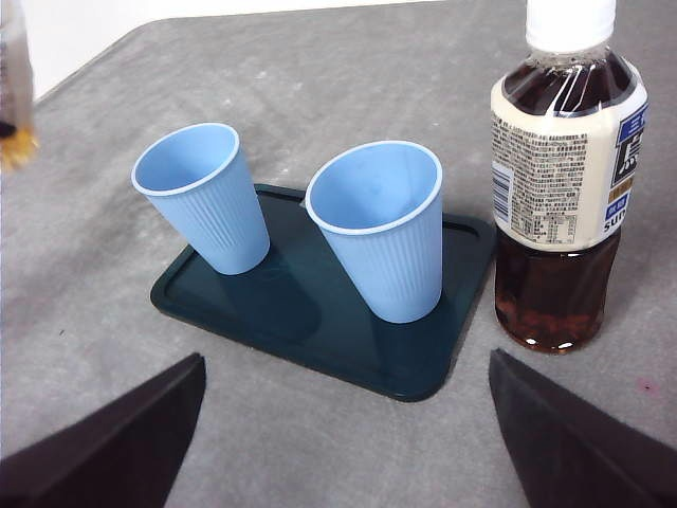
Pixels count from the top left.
how far ahead along the gripper direction is the tray at pixel 318,319
(in mm) Number only. 207
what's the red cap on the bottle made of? the bottle's cap is actually white, not red, and it looks like plastic.
In the left-right direction, how far is the tray at pixel 318,319 from the fingers in mm? left 21
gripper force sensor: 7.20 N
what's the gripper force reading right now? the gripper force reads 7.20 N.
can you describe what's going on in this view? two light blue cups stand on a dark tray on a grey surface, with a bottle of dark liquid to the right. dark gripper fingers show at the bottom corners, and something blurry pokes in at the left edge.
